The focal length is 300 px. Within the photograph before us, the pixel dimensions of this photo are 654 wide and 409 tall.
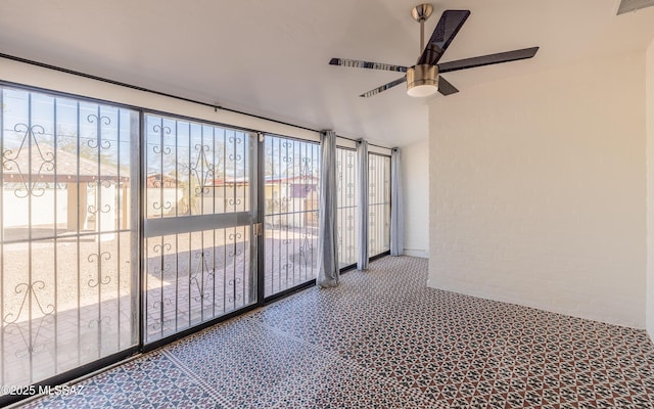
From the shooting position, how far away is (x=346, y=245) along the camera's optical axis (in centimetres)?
581

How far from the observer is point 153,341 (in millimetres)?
2818

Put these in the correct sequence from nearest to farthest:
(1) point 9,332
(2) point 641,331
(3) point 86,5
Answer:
(3) point 86,5 < (1) point 9,332 < (2) point 641,331

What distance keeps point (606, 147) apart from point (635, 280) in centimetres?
140

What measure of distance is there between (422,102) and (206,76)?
292cm

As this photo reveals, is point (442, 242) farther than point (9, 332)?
Yes

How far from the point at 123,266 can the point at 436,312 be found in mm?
3316

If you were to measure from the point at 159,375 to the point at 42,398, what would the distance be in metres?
0.74

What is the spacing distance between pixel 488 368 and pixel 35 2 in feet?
12.7

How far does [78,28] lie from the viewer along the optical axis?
73.2 inches

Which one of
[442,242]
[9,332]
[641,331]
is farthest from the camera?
[442,242]

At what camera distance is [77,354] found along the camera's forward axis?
246 cm

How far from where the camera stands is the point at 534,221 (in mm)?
3605

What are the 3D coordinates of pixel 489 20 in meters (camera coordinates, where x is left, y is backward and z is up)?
(-1.24, -2.30, 1.40)

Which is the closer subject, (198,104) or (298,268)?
(198,104)

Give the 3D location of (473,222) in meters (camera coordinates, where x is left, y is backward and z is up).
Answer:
(-1.97, -4.05, -0.24)

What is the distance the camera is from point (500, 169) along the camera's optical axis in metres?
3.82

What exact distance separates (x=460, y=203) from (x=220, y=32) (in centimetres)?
349

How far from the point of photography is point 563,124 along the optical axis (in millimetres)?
3391

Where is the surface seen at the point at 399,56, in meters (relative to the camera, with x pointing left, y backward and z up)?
(-0.65, -2.71, 1.33)

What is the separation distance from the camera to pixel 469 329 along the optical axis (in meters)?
3.11

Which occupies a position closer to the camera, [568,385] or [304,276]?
[568,385]

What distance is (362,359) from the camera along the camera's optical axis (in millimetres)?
2572
